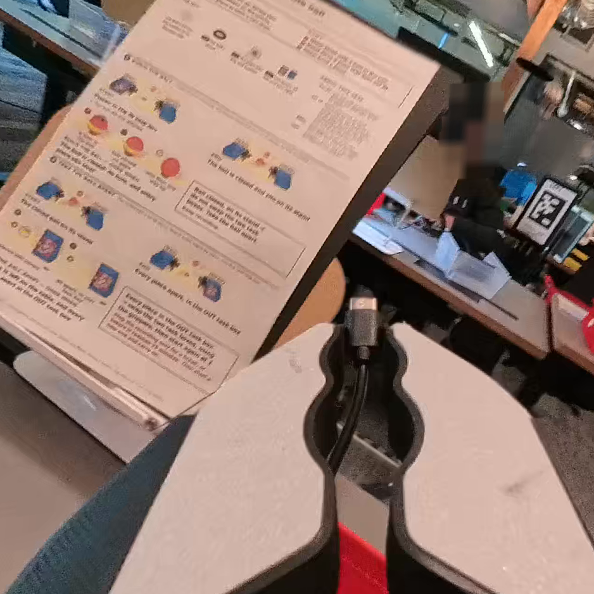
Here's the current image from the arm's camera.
Tell me: the spot at <75, 372> or the spot at <270, 411>, which is nearer the camera? Reply in plain English.
The spot at <270, 411> is closer to the camera.
Is the spot at <300, 560> at a shallower depth than the spot at <215, 424>? Return a boolean.
true
Between the spot at <190, 476> and the spot at <31, 166>, what's closest to the camera? Reply in plain English.
The closer one is the spot at <190, 476>.
From the viewpoint of this shot, is the spot at <463, 513> under 5.2 in away? Return a boolean.
true
Not the pixel distance, the real one: how far is the spot at <300, 560> from the spot at <31, 166>? A rough figure will do. Reply in plain English.
Straight line: 22 in.
Estimate the real-world distance between the spot at <75, 372> and the spot at <190, 476>. A rough figure will do. Reply in plain English.
roughly 17 in
Between the spot at <463, 513> and the spot at <215, 424>, what's the distance? A rough figure will do. Reply in plain English.
I get 2 in.
